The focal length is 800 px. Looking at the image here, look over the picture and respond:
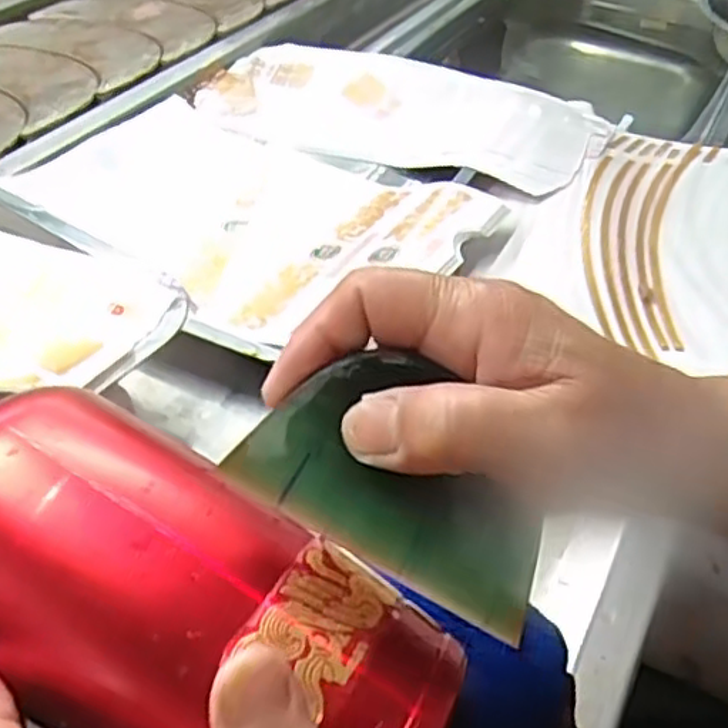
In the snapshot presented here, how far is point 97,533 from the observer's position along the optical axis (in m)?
0.248

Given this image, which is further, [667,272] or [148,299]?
[667,272]

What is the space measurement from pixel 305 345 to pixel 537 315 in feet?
0.212

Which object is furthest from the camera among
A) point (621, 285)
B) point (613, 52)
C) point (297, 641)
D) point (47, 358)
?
point (613, 52)

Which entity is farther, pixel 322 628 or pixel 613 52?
pixel 613 52

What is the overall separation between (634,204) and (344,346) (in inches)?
15.51

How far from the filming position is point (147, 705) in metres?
0.225

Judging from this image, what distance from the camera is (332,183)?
0.604m

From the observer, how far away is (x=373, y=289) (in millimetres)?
222

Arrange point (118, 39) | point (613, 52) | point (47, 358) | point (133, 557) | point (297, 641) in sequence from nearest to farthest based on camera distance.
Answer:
point (297, 641), point (133, 557), point (47, 358), point (118, 39), point (613, 52)

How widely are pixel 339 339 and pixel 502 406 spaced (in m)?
0.051

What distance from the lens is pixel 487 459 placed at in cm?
20.3

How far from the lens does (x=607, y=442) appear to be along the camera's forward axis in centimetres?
20.4

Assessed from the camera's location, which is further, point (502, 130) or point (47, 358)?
point (502, 130)

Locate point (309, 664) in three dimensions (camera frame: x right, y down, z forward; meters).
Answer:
(-0.014, 0.077, 0.216)

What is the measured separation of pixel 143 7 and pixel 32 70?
0.529ft

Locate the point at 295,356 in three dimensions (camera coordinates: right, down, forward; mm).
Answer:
(-19, -2, 225)

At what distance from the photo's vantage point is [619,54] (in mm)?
886

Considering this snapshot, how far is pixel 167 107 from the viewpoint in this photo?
0.650 metres

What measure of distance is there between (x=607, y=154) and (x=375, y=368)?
454 mm

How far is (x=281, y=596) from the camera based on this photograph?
0.738 feet

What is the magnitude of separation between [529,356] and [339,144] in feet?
1.654

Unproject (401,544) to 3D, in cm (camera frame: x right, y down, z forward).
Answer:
(1.0, 4.8, 22.2)
